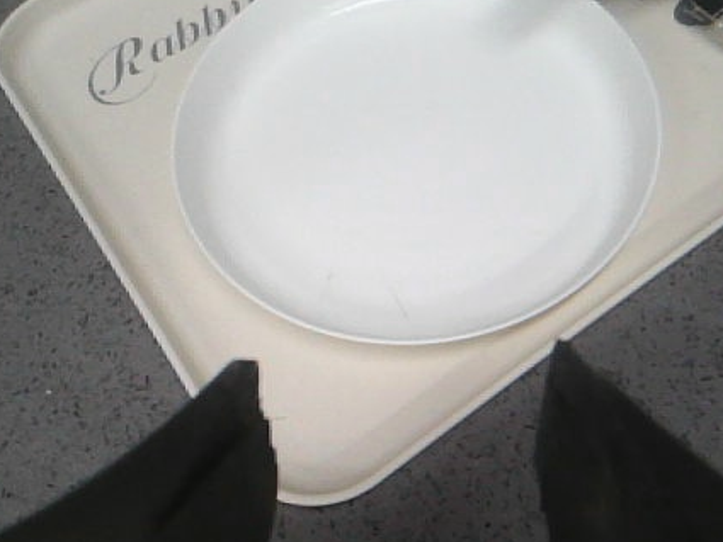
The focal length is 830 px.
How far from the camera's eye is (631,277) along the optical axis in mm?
291

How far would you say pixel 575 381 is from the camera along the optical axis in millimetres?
109

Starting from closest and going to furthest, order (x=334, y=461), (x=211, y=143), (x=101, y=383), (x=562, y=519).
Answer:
(x=562, y=519) < (x=334, y=461) < (x=101, y=383) < (x=211, y=143)

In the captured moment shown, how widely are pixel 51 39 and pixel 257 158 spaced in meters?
0.12

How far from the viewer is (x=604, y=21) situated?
1.090 ft

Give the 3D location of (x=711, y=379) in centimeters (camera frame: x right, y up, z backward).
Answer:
(11.6, -3.6, -27.2)

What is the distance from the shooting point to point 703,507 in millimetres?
79

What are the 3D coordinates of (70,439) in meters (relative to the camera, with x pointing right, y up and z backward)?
(-0.098, -0.057, -0.294)

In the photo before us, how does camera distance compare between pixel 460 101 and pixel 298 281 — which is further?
pixel 460 101

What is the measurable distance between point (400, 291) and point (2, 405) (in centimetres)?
14.4

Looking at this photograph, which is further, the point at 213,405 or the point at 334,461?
the point at 334,461

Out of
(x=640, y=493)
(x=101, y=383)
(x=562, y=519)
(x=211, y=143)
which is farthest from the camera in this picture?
(x=211, y=143)

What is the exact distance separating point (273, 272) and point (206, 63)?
0.09 meters

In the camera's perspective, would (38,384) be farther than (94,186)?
No

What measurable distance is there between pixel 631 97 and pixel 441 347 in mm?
125

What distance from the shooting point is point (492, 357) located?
0.28 m

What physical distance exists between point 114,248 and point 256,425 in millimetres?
223

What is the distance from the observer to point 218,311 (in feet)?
1.01

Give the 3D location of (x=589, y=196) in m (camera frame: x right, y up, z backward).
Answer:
(0.085, 0.028, -0.307)

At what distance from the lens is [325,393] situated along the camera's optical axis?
288mm

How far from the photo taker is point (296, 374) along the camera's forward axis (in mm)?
292

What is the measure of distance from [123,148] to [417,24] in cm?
13.4

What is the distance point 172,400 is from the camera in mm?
295
